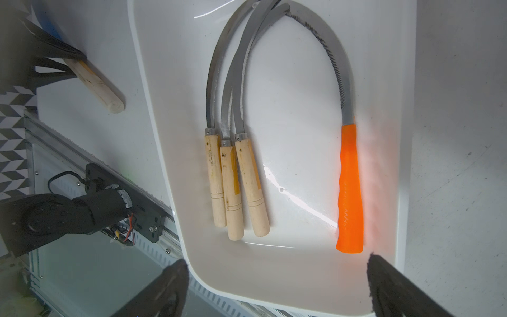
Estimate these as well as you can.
If the gripper closed right now aiming at the orange-handled sickle at column 349, row 186, on which side of the gripper, from the camera's view, would the orange-handled sickle at column 349, row 186 be left behind, left or right?
a) right
b) left
a
A puck slides from the orange-handled sickle at column 349, row 186 horizontally toward the right border of the image. Will it go over the image's central vertical line?
a) no
b) yes
a
